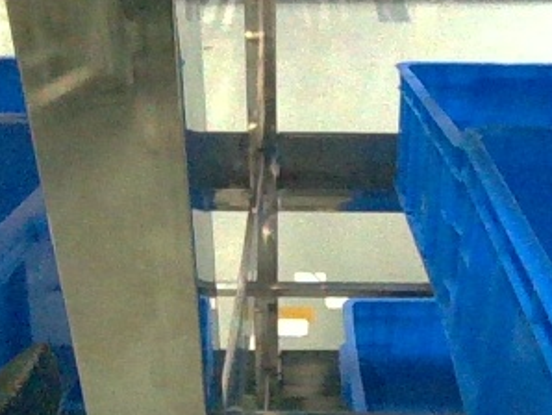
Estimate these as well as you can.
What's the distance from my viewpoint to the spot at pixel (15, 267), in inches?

The spot at pixel (15, 267) sits about 15.4 inches away.

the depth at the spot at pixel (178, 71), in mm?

About 173 millimeters from the camera.

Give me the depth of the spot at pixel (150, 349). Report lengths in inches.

It's about 8.5 inches away.

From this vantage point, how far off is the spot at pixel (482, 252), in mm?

Estimated at 483 millimeters.

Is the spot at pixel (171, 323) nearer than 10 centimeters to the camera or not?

no

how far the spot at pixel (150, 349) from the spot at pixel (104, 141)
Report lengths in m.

Around 0.065 meters.

